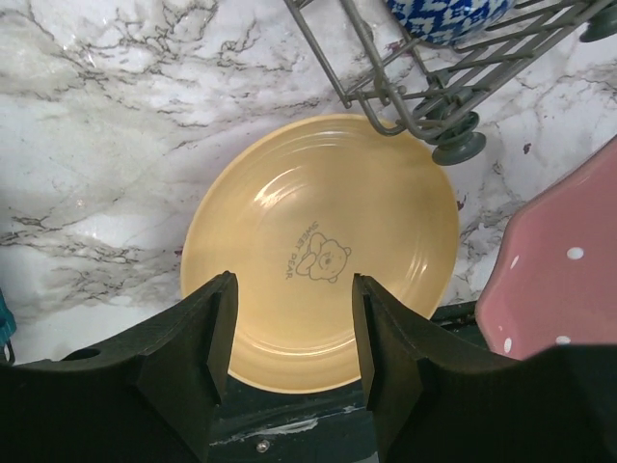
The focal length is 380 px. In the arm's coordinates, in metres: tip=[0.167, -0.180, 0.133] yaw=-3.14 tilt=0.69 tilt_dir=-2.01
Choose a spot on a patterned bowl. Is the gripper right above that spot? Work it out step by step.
Patterned bowl: pixel (442, 23)
Going straight down, the gripper lands at: (248, 225)
Gap right in the image ≈ 0.125 m
Gap up in the image ≈ 0.125 m
Image right, in the arm's axes = (cos(yaw), sin(yaw)) = (cos(-3.14), sin(-3.14)) = (-1.000, -0.002)
Image up, in the arm's axes = (-sin(yaw), cos(yaw)) = (0.002, -1.000)
Move = gap right * image right + gap up * image up = 0.125 * (-1.000, -0.002) + 0.125 * (0.002, -1.000) = (-0.125, -0.125) m
Target = tip + move = (0.167, -0.180) + (-0.125, -0.125) = (0.042, -0.305) m
Length of the move = sqrt((-0.125)^2 + (-0.125)^2) = 0.177 m
Lined up (within 0.02 m)? 0.177 >= 0.02, so no
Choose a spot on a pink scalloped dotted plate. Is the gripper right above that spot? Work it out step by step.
Pink scalloped dotted plate: pixel (549, 294)
Going straight down, the gripper lands at: (248, 225)
Gap right in the image ≈ 0.108 m
Gap up in the image ≈ -0.010 m
Image right, in the arm's axes = (cos(yaw), sin(yaw)) = (cos(-3.14), sin(-3.14)) = (-1.000, -0.002)
Image up, in the arm's axes = (-sin(yaw), cos(yaw)) = (0.002, -1.000)
Move = gap right * image right + gap up * image up = 0.108 * (-1.000, -0.002) + (-0.010) * (0.002, -1.000) = (-0.108, 0.010) m
Target = tip + move = (0.167, -0.180) + (-0.108, 0.010) = (0.059, -0.170) m
Length of the move = sqrt((-0.108)^2 + 0.010^2) = 0.108 m
Lined up (within 0.02 m)? 0.108 >= 0.02, so no
